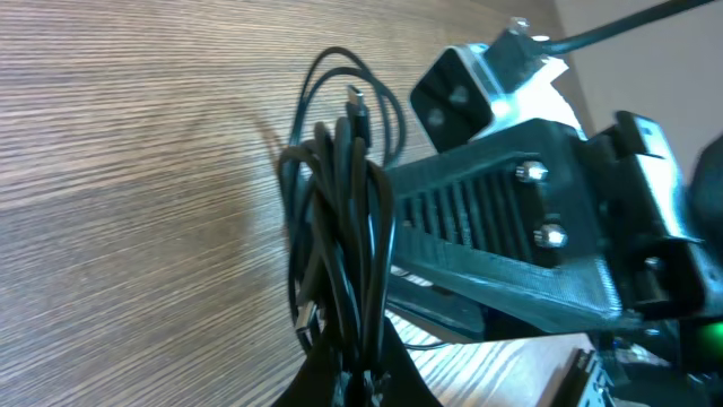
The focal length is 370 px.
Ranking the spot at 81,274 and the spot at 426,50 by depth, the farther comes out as the spot at 426,50.
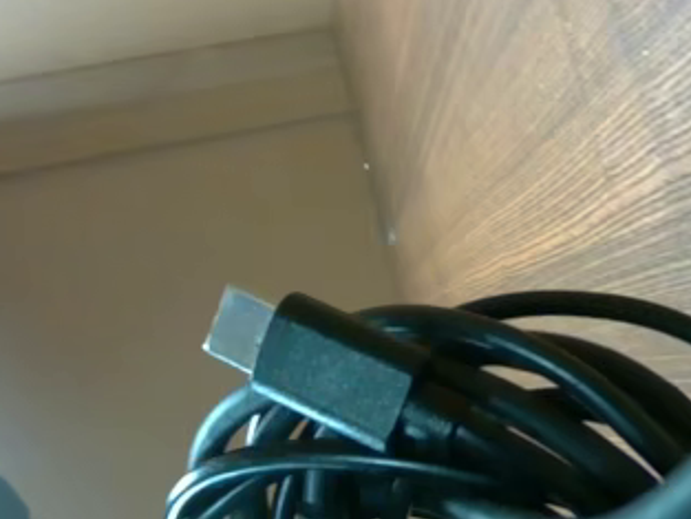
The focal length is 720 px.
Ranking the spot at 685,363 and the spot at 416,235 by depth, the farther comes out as the spot at 416,235.
